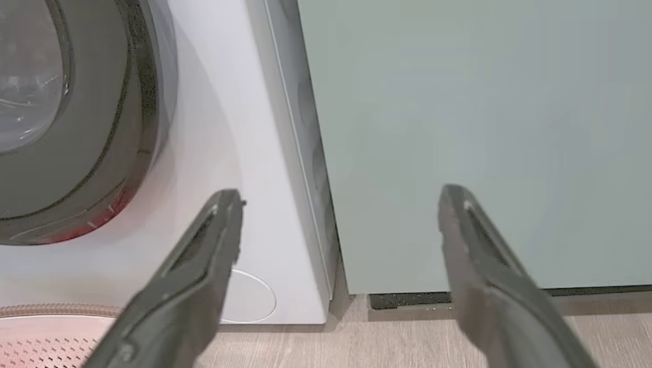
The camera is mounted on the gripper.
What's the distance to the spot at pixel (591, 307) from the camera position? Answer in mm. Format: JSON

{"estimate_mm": 659}

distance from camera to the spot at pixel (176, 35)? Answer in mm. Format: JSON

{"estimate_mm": 402}

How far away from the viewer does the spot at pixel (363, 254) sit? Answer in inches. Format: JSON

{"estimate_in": 22.5}

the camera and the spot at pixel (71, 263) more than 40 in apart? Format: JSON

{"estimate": false}

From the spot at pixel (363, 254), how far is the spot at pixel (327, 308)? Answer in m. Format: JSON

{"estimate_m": 0.125}

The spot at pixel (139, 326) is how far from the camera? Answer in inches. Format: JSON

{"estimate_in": 3.0}

